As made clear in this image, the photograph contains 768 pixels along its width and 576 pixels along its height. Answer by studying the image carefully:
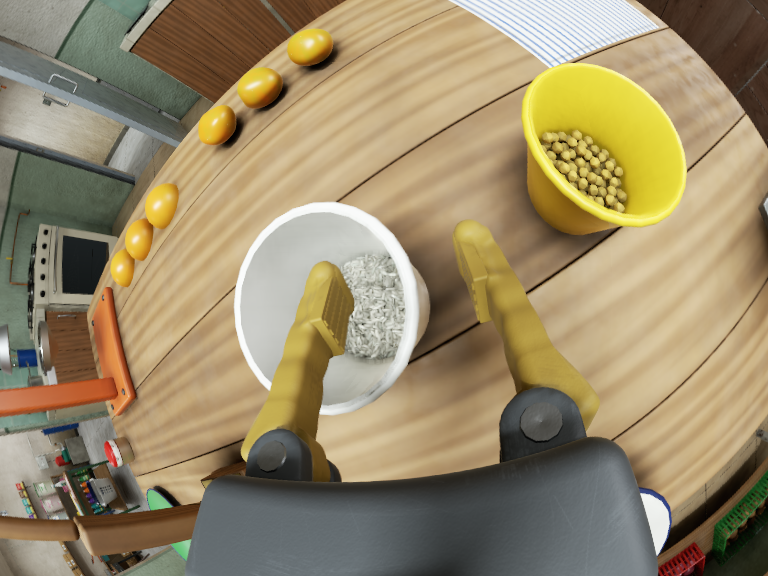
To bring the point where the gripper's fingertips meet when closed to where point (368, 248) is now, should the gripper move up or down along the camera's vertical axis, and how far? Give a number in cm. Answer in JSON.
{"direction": "up", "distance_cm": 2.0}

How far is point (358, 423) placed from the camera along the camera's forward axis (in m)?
0.234

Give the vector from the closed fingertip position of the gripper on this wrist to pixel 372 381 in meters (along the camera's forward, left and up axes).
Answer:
(0.017, 0.014, -0.060)

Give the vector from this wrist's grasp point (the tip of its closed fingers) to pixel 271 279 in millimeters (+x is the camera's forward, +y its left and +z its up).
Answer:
(40, 79, -4)

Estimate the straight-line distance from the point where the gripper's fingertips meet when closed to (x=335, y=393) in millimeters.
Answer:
77

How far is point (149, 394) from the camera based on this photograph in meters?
0.352

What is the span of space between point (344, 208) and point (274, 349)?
97 mm

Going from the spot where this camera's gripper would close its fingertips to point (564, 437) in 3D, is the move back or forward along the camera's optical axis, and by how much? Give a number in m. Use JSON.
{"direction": "back", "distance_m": 0.092}

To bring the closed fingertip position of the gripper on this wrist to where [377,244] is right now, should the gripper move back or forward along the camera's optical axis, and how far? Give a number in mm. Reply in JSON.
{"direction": "forward", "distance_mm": 52}

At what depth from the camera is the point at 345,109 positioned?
255 mm

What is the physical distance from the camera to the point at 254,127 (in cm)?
29.5

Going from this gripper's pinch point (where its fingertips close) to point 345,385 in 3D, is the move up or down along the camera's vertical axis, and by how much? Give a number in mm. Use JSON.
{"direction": "down", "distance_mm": 67}

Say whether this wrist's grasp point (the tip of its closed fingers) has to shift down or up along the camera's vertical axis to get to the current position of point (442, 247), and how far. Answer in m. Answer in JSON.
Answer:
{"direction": "up", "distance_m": 0.022}

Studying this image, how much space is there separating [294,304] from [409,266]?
109 mm

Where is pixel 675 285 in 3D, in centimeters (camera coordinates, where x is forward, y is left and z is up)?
(15.4, -24.2, 0.2)

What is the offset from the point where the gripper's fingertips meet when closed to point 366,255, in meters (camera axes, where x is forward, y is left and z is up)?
(0.091, 0.021, 0.016)

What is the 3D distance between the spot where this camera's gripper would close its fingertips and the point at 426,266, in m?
0.091

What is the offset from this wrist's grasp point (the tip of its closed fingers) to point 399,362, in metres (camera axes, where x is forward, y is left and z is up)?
(-0.013, 0.001, -0.041)

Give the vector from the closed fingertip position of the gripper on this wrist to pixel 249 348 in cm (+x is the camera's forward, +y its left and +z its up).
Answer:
(1.7, 8.5, -4.4)

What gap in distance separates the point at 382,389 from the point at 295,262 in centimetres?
10.6
